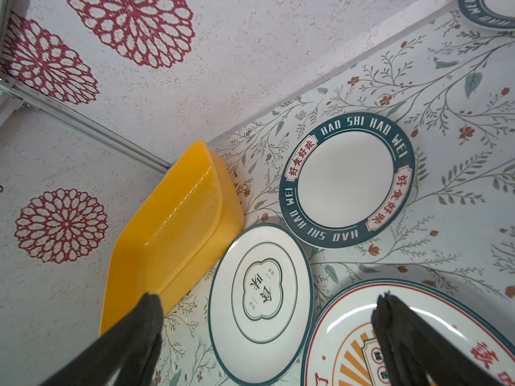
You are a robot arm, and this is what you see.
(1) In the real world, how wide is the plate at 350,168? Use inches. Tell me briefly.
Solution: Width-wise, the plate at 350,168 comes in at 7.0 in.
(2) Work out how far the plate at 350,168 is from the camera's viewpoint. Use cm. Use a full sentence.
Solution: The distance from the camera to the plate at 350,168 is 30.5 cm.
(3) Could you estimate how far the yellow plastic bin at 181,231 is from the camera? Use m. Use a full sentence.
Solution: The depth of the yellow plastic bin at 181,231 is 0.503 m.
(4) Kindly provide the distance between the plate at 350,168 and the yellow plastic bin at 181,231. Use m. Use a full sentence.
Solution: A string stretched from the plate at 350,168 to the yellow plastic bin at 181,231 would measure 0.389 m.
